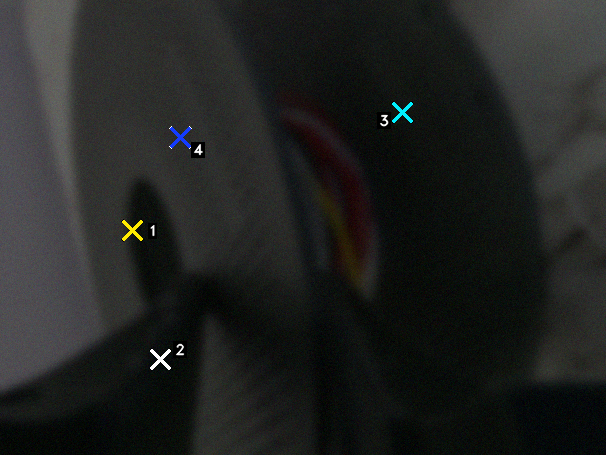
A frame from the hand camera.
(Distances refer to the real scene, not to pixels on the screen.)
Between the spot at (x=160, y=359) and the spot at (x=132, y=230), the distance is 124 mm.
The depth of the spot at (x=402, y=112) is 167 mm.
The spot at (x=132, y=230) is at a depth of 206 mm.
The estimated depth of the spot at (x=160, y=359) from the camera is 90 mm.
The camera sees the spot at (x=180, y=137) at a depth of 147 mm.
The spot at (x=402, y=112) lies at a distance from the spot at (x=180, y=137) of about 64 mm.
